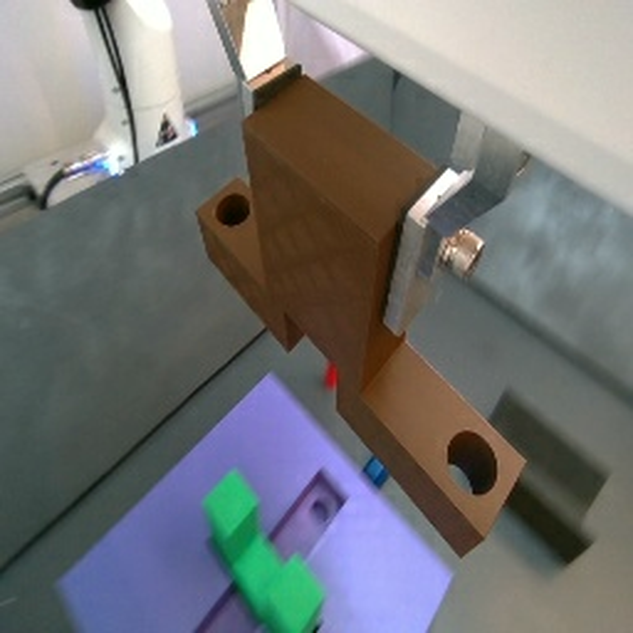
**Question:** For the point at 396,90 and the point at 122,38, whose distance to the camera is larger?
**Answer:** the point at 396,90

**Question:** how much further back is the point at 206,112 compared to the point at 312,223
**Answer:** 79.9 cm

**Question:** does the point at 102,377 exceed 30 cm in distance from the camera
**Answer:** yes

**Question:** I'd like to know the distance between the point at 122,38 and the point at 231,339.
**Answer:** 35.0 cm

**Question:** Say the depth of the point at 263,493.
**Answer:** 35.7 cm

